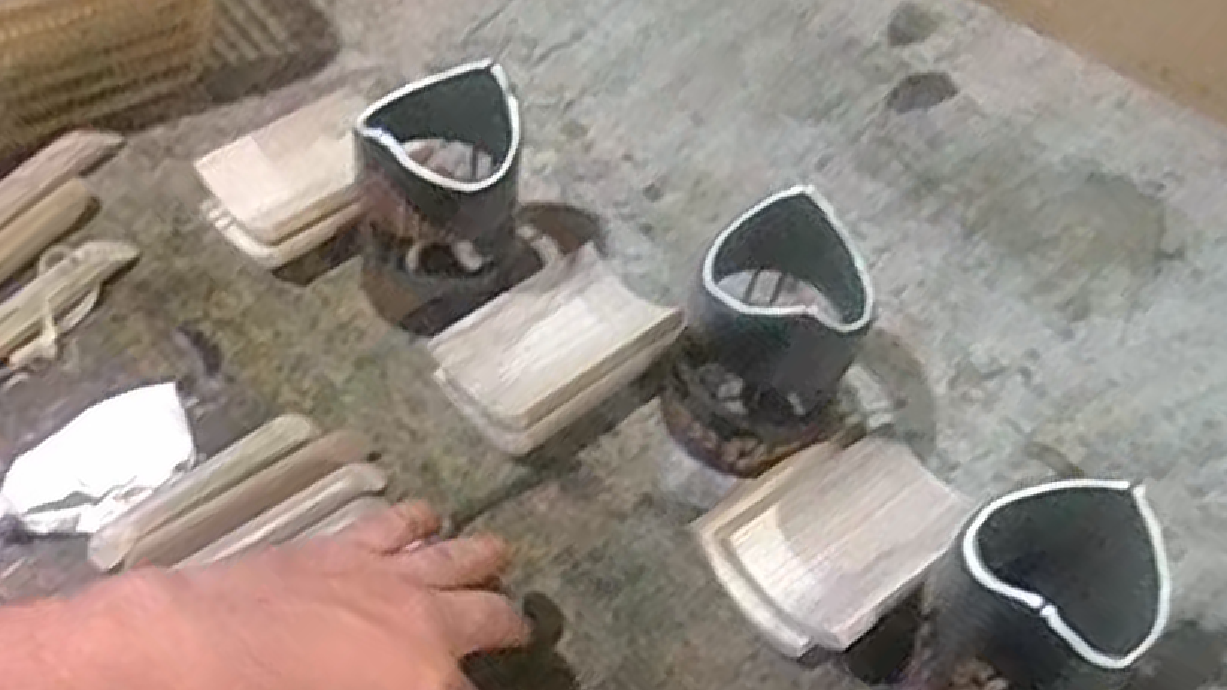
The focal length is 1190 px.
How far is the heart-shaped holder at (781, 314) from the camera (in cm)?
57.4
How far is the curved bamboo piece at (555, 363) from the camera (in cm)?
61.4
